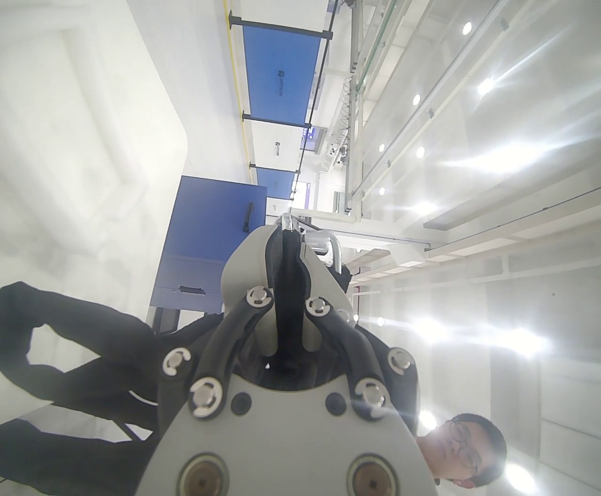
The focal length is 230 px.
Which is farther from the spot the photo was taken from, the spot at [240, 175] or the spot at [434, 340]? Return JSON.
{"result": "spot at [434, 340]"}
Between the spot at [192, 169] and the spot at [353, 143], how much farther out is the latter in feet? Return JSON.
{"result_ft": 13.3}
How far are the spot at [477, 321] and the spot at [240, 175] from each other in feet? Return JSON.
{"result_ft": 17.6}
Straight-line distance, the spot at [192, 169] to the spot at [425, 197] in feet? Return JSON.
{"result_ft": 15.8}
